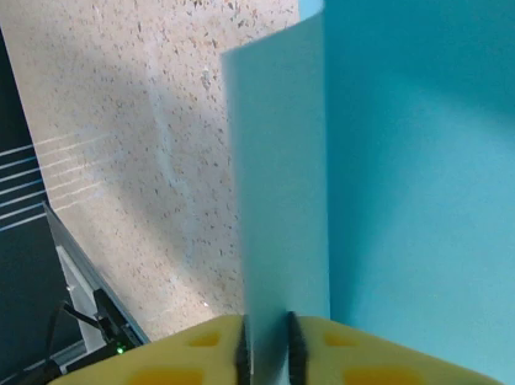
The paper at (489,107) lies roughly 6.8 centimetres from the fingertips.
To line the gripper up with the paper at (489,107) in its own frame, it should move 4.8 centimetres to the right and 3.5 centimetres up.
